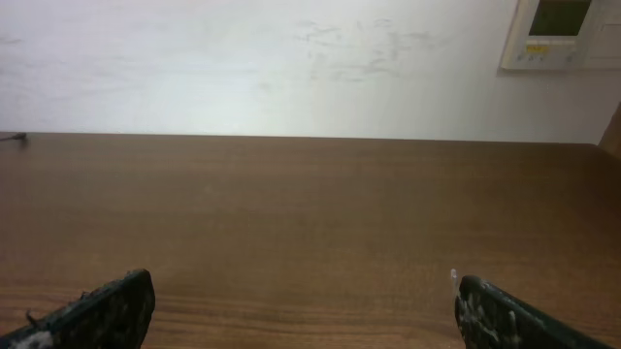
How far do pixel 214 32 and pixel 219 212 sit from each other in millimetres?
327

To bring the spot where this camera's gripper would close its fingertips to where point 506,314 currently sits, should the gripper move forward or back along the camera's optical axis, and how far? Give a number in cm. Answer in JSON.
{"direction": "back", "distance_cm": 2.3}

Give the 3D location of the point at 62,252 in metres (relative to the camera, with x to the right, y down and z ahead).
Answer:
(-0.270, 0.087, 0.343)

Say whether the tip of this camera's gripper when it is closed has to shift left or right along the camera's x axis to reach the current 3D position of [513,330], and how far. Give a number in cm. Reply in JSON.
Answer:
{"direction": "right", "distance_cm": 4.6}

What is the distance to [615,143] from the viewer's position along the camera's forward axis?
1.931 ft

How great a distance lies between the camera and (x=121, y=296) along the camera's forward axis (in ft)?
0.26

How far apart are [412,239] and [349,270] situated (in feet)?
0.31

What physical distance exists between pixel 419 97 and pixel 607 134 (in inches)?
14.98

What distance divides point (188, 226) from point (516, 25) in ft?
1.99

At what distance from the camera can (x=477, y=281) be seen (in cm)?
8.6

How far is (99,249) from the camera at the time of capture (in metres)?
0.35

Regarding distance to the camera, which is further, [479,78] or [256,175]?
[479,78]

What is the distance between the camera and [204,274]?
0.32 metres

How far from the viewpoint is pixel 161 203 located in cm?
42.6

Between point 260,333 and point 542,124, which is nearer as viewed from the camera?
point 260,333

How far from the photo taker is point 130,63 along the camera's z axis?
0.57 meters

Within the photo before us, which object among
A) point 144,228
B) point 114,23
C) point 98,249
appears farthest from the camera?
point 114,23

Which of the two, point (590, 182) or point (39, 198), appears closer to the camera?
point (39, 198)

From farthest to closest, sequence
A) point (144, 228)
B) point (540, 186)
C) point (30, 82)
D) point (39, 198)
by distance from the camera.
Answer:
point (30, 82) > point (540, 186) > point (39, 198) > point (144, 228)

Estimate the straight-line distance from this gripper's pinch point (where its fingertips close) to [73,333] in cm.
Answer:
5.7

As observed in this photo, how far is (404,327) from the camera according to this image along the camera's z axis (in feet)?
0.89

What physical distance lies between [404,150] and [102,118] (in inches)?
23.32

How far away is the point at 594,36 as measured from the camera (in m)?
0.53

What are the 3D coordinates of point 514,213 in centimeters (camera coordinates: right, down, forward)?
(27.6, 5.3, 41.6)

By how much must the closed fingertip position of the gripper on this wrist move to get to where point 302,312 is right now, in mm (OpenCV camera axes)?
(-5, 90, 188)

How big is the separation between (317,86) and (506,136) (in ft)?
1.27

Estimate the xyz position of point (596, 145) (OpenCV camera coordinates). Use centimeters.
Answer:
(56.8, -5.5, 61.4)
